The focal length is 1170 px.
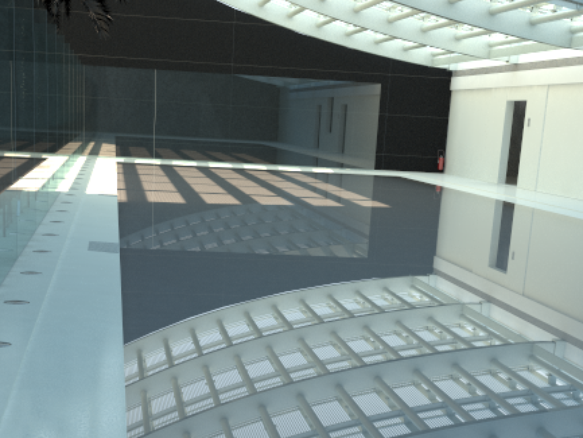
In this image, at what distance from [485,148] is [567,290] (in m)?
25.0

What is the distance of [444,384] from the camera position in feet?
23.4

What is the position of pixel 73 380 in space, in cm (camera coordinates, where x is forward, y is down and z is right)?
(659, 89, -123)

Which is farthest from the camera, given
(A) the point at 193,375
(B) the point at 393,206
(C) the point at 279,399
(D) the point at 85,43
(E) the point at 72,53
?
(D) the point at 85,43

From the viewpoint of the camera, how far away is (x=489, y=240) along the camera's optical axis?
1719 centimetres

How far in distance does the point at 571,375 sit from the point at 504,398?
0.99 meters

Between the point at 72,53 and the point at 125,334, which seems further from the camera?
the point at 72,53

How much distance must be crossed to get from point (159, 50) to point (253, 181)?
1100 centimetres

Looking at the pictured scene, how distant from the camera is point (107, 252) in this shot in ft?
42.5

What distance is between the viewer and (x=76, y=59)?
30.0 m

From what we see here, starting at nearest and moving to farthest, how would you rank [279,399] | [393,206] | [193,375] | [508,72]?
[279,399], [193,375], [393,206], [508,72]

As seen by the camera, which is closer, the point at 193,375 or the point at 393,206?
the point at 193,375

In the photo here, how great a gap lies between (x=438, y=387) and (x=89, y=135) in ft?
105

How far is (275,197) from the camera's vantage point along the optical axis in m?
24.1

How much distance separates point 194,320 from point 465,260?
603 cm

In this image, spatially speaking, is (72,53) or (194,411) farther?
(72,53)

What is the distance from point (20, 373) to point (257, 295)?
4.01 m

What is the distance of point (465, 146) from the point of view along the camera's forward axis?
38869 millimetres

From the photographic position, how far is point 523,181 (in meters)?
33.0

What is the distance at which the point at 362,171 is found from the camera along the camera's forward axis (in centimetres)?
3863

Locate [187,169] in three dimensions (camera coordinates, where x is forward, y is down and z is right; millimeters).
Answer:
(34351, -1333, -2918)

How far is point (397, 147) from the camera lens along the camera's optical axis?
4076cm

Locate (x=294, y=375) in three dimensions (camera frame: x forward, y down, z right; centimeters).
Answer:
(715, 93, 2)
